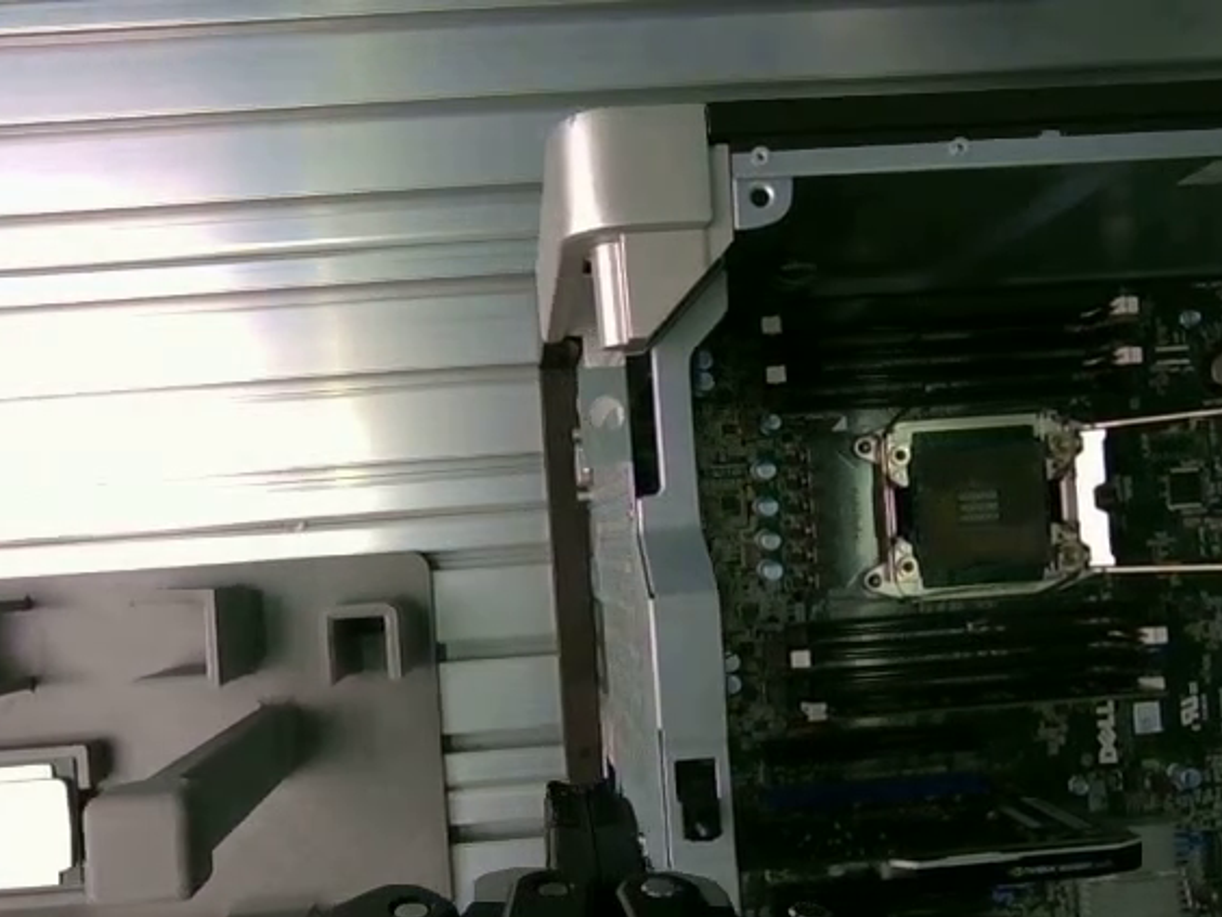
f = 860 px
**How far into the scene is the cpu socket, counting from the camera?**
0.358 metres

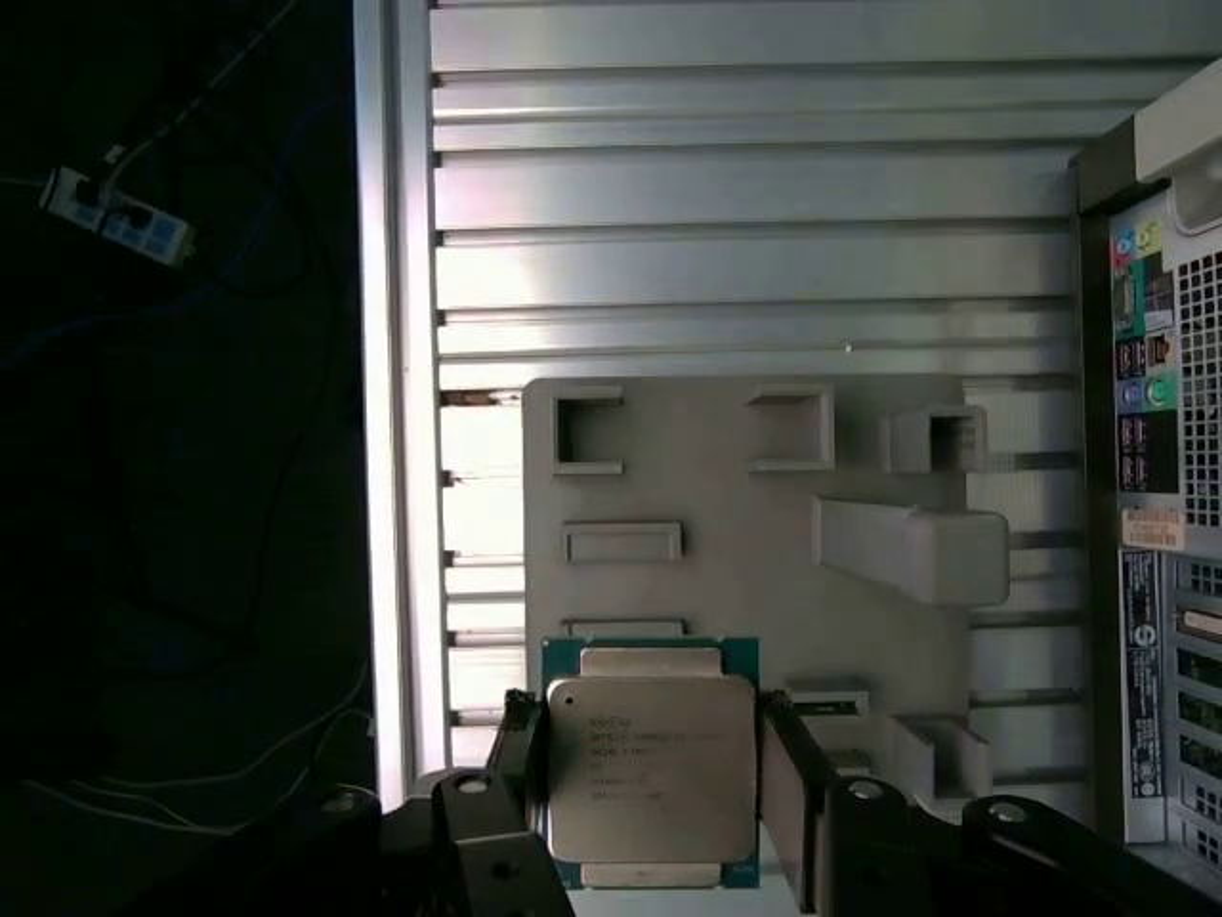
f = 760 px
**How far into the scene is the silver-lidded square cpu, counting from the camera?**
0.150 metres

